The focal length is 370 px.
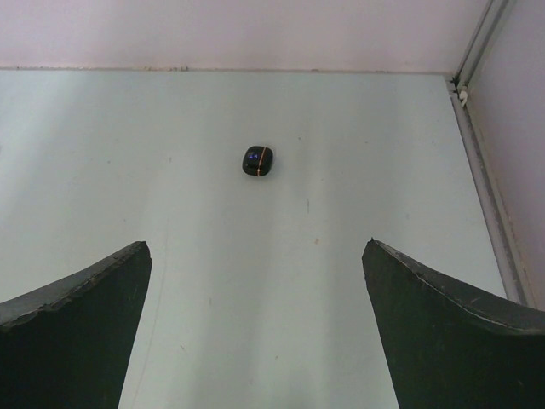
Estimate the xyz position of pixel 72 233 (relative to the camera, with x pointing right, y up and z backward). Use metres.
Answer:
(-0.292, -0.042, -0.521)

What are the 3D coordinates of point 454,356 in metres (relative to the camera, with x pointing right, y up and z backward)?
(0.041, -0.034, -0.083)

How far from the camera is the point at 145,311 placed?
45.3 centimetres

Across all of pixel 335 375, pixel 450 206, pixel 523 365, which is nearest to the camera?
pixel 523 365

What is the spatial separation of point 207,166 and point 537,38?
49.8 centimetres

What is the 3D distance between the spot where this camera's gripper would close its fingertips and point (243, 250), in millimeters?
354

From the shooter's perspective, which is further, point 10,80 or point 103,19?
point 10,80

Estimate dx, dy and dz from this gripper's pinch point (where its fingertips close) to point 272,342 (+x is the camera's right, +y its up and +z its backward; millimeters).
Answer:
(6, -144, -279)

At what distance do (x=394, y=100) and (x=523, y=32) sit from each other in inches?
7.83

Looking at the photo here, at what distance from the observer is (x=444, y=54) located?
685 millimetres

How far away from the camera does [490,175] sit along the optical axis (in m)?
0.57

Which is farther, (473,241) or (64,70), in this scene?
(64,70)

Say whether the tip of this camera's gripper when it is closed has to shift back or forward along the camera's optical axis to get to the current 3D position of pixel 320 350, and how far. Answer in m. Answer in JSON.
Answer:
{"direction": "forward", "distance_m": 0.272}

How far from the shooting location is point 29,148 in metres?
0.62

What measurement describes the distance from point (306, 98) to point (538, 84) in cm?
34.4

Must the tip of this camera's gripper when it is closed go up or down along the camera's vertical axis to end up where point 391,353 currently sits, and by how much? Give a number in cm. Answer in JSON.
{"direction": "down", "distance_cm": 3.1}

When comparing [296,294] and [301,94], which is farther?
[301,94]

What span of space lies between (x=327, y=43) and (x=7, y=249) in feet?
2.07

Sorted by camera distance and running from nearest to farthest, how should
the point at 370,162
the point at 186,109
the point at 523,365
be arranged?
the point at 523,365
the point at 370,162
the point at 186,109

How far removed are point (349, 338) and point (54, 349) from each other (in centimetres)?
39.7

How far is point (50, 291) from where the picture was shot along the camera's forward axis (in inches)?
3.53

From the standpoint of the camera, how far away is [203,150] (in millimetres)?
607

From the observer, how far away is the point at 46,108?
2.246 feet

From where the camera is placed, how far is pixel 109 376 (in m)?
0.11

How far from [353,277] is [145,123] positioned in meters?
0.45

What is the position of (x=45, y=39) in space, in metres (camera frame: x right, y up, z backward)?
(-0.463, 0.336, -0.723)

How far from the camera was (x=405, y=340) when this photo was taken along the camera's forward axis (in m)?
0.11
